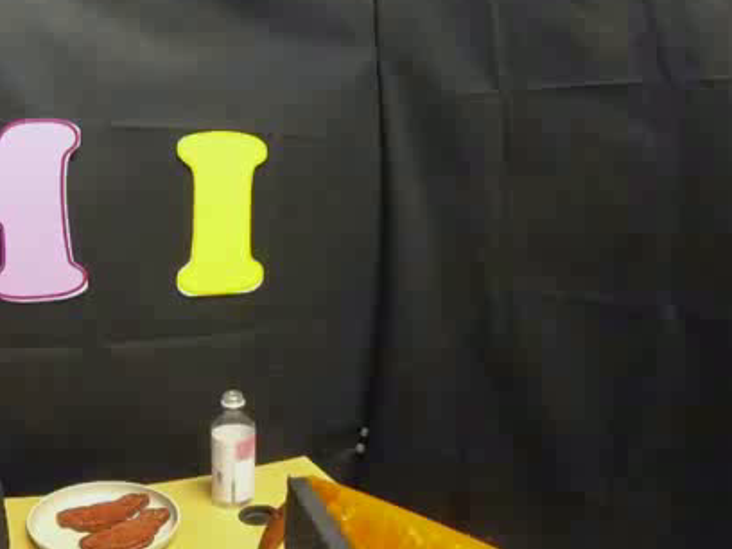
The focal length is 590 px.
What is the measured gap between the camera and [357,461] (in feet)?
4.094

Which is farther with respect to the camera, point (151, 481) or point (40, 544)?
point (151, 481)

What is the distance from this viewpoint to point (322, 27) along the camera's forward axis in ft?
3.676

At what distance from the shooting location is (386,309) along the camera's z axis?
122.6 centimetres

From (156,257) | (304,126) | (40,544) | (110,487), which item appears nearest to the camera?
(40,544)

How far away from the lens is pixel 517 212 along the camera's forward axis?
1.019 metres

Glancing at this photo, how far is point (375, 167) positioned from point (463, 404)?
57.7cm

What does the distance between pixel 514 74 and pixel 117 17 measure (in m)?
0.728

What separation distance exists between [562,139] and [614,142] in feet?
0.338

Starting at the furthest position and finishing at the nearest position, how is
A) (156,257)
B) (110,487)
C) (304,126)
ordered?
1. (304,126)
2. (156,257)
3. (110,487)

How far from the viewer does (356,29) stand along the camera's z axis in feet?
3.889

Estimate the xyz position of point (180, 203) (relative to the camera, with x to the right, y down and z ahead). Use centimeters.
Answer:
(-30.5, -13.4, 90.5)

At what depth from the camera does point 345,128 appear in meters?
1.157

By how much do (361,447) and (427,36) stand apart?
1.022 metres

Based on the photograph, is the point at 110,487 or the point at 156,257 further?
the point at 156,257

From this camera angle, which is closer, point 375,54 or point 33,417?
point 33,417

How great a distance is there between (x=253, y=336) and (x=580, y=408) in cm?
62.2

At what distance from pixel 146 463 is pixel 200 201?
53.5cm

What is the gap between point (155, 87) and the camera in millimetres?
856

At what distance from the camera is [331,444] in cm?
122.3

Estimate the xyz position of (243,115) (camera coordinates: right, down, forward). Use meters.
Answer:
(-0.212, -0.326, 0.986)

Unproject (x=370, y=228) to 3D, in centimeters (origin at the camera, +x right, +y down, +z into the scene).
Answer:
(1.1, -10.7, 121.4)

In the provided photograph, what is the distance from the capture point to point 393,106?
3.908 feet
